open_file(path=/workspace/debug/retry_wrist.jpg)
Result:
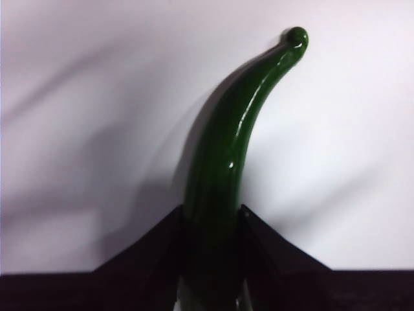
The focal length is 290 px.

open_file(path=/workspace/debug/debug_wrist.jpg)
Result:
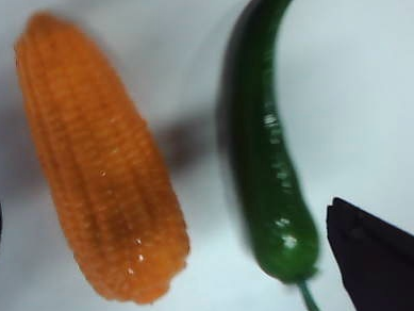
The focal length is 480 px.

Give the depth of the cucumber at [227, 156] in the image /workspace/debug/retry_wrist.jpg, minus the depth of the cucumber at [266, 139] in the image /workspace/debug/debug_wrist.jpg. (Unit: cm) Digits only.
-10.9

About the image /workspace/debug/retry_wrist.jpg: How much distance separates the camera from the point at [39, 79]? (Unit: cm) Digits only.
12.2

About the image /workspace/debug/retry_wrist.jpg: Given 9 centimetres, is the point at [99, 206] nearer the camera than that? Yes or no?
No

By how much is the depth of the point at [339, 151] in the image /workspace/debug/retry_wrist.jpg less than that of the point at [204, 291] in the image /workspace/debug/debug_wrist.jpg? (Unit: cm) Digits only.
11.6

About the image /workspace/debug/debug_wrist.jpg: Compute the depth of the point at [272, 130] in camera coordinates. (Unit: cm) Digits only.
22.6

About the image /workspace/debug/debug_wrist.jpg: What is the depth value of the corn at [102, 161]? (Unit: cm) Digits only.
18.6

